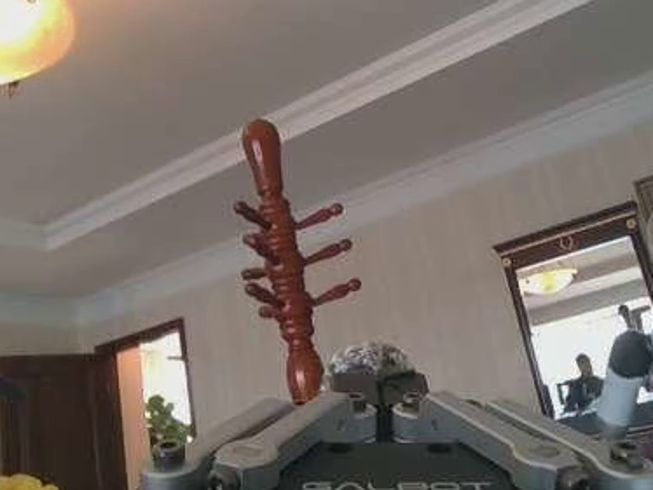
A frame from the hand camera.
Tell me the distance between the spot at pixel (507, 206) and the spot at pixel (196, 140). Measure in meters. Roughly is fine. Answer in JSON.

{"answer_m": 1.7}

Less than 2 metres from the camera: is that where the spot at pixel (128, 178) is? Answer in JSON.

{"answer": false}

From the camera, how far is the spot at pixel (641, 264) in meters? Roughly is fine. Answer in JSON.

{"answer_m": 3.3}

